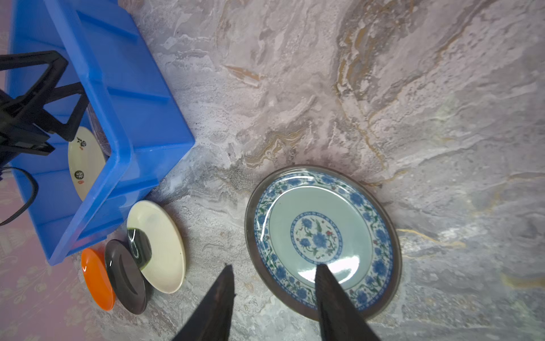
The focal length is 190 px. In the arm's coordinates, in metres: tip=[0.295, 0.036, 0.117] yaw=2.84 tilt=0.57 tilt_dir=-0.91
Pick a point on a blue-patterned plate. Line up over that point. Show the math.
Blue-patterned plate: at (321, 239)
Going straight down, the gripper lands at: (324, 206)
Offset right in the picture ≈ -0.001 m
Offset up in the picture ≈ -0.033 m
Picture right, in the arm's axes = (cos(yaw), sin(yaw)) = (cos(2.84), sin(2.84)) = (-0.955, 0.297)
Picture up, in the arm's axes = (-sin(yaw), cos(yaw)) = (-0.297, -0.955)
Move = offset right × picture right + offset up × picture up = -0.001 × (-0.955, 0.297) + (-0.033) × (-0.297, -0.955) = (0.011, 0.031) m
New position = tip + move = (0.295, 0.036) + (0.011, 0.031) = (0.306, 0.067) m
Distance to move = √(0.011² + 0.031²) = 0.033 m
Already lined up (within 0.02 m)? 0.033 ≥ 0.02, so no
